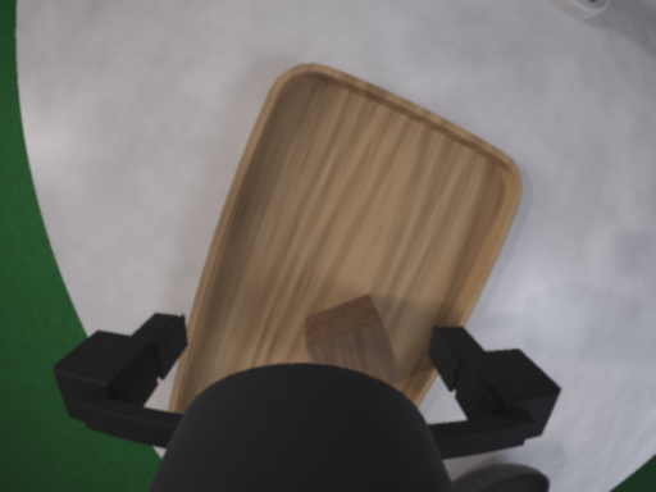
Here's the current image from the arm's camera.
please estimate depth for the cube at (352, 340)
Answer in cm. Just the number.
18
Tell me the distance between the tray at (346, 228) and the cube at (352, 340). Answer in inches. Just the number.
3
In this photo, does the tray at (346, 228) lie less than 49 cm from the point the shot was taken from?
Yep
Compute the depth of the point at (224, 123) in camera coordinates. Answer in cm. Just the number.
20
